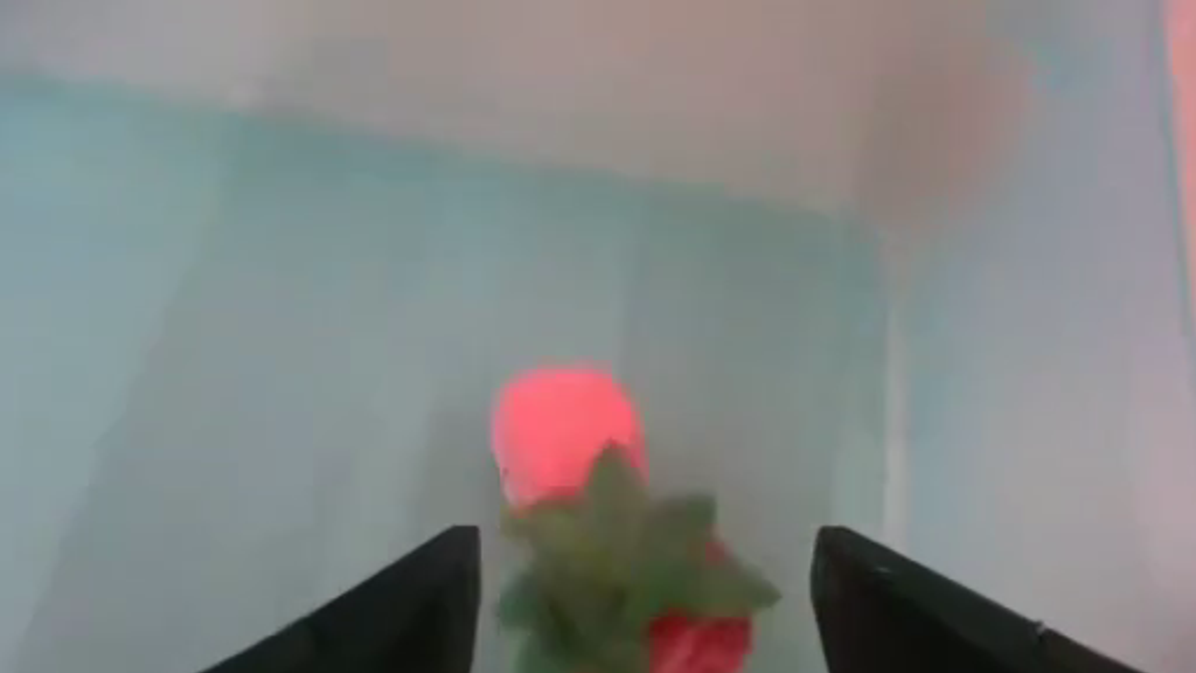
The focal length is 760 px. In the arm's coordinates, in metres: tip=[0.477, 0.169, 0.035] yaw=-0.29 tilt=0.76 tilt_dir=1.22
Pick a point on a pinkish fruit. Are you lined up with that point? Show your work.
Pinkish fruit: at (566, 431)
Going straight down, the gripper lands at: (644, 572)
Offset right in the image ≈ -0.012 m
Offset up in the image ≈ 0.025 m
Image right, in the arm's axes = (cos(yaw), sin(yaw)) = (cos(-0.29), sin(-0.29)) = (0.958, -0.286)
Image up, in the arm's axes = (-sin(yaw), cos(yaw)) = (0.286, 0.958)
Move = offset right · image right + offset up · image up = -0.012 · (0.958, -0.286) + 0.025 · (0.286, 0.958) = (-0.004, 0.027) m
Goal = tip + move = (0.477, 0.169) + (-0.004, 0.027) = (0.473, 0.196) m
Length of the move = √((-0.004)² + 0.027²) = 0.027 m
Lined up (within 0.02 m)? 0.027 ≥ 0.02, so no
